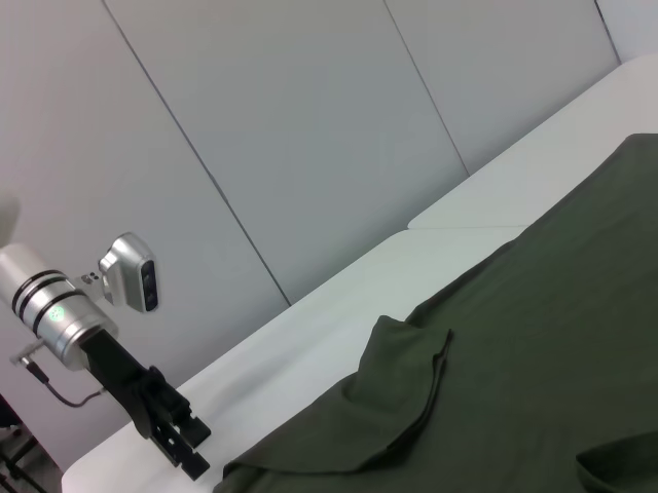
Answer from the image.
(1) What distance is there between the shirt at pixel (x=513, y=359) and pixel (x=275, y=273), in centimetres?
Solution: 51.7 centimetres.
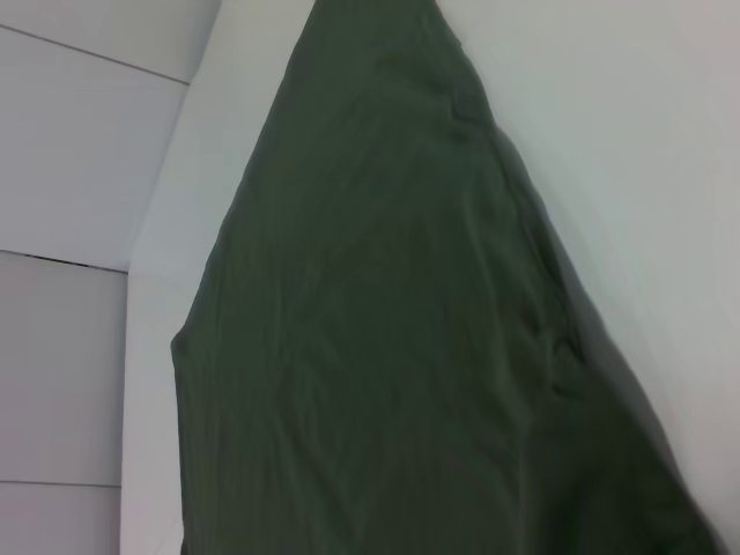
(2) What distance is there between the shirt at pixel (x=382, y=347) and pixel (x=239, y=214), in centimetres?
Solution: 32.1 centimetres.
